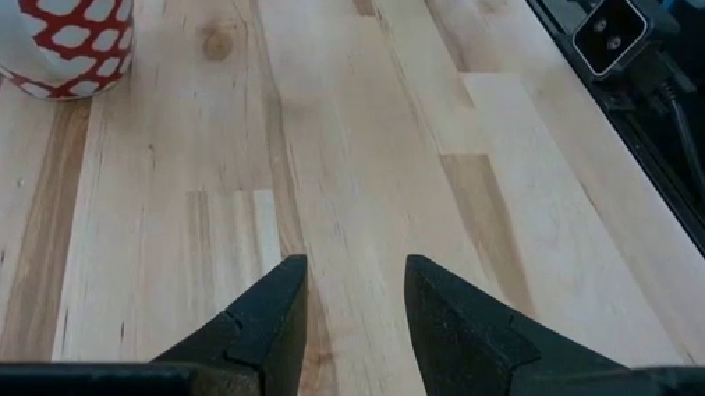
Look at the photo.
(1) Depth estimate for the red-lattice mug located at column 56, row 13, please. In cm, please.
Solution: 17.2 cm
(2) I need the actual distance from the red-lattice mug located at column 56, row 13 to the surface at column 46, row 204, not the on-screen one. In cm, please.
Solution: 7.9 cm
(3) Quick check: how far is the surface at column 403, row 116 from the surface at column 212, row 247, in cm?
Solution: 13.6 cm
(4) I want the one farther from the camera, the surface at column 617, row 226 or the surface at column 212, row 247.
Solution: the surface at column 617, row 226
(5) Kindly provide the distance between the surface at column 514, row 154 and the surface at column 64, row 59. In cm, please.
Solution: 23.7 cm
